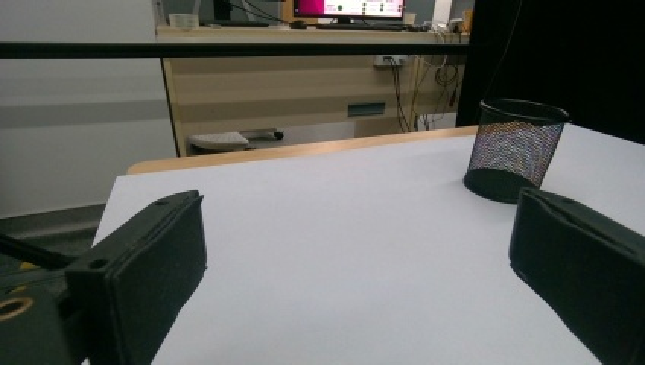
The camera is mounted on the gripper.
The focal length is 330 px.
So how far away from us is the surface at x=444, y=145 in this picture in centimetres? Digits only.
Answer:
53.2
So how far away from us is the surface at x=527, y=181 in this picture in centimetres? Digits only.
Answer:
35.6
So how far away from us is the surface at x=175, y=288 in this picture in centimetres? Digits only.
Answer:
7.5
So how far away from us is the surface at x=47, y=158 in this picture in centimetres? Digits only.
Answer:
121.4
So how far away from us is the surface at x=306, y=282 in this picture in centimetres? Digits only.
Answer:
24.8
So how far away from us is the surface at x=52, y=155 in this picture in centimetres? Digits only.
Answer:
121.4
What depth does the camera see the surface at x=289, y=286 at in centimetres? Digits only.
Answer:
24.4
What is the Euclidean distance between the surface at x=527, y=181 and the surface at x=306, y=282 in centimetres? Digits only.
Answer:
26.8
